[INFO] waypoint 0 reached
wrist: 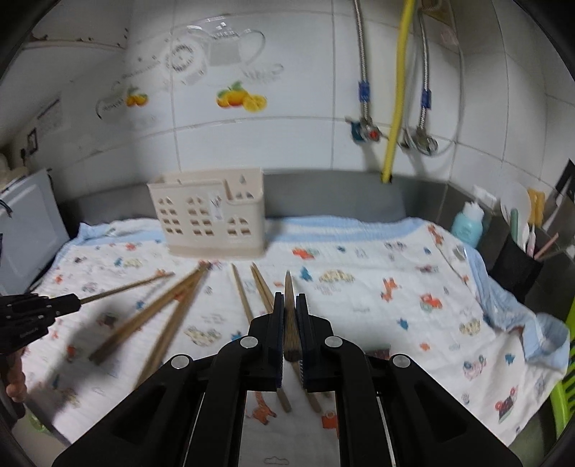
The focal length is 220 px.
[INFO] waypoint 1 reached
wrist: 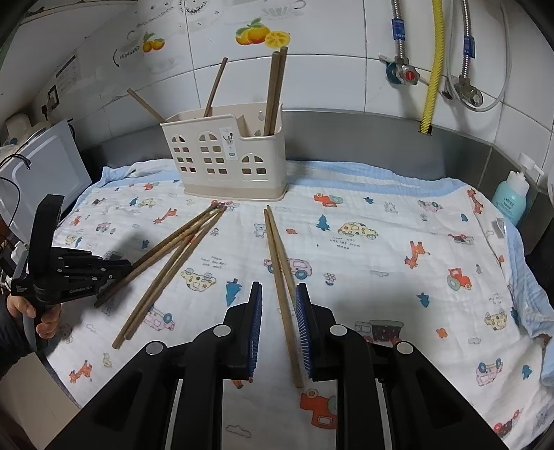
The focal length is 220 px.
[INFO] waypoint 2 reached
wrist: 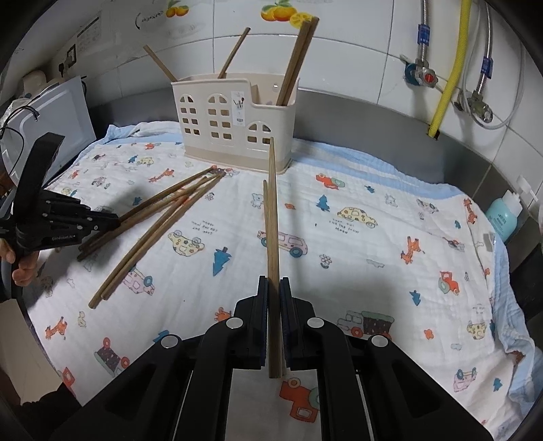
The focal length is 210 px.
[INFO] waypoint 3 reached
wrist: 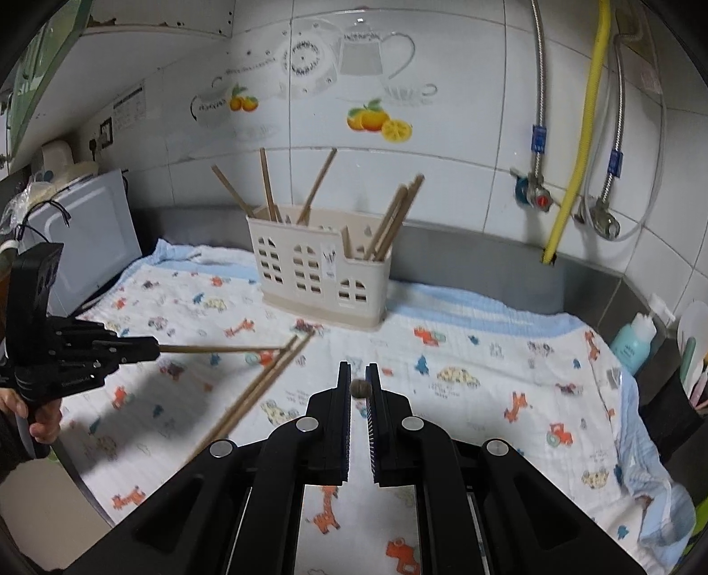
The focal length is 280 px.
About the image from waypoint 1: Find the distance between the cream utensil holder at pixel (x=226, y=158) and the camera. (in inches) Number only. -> 12.2
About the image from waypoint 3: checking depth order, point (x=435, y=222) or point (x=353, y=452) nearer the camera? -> point (x=353, y=452)
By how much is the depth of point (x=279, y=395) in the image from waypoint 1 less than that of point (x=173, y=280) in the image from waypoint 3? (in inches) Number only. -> 13.0
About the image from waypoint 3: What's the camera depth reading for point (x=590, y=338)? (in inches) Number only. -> 12.2
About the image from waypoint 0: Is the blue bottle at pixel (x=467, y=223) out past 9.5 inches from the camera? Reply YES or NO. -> YES
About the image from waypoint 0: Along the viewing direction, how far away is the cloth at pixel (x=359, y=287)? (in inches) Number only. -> 12.3
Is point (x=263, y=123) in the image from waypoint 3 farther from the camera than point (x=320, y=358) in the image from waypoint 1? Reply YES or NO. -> YES
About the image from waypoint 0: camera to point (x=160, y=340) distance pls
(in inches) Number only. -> 9.1
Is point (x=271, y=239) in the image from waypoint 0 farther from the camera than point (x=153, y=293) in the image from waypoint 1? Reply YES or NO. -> YES
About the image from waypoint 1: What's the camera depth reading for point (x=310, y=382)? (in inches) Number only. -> 6.0
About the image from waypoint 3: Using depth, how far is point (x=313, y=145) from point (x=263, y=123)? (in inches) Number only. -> 4.2
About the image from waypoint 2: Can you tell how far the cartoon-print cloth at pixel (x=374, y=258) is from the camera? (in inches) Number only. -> 8.4
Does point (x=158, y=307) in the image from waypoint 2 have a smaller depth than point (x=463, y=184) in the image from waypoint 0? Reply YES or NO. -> YES
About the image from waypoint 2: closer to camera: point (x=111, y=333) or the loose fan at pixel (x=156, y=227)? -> point (x=111, y=333)
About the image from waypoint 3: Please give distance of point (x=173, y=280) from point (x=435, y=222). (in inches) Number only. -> 20.1
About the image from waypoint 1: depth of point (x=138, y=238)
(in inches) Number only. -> 12.2
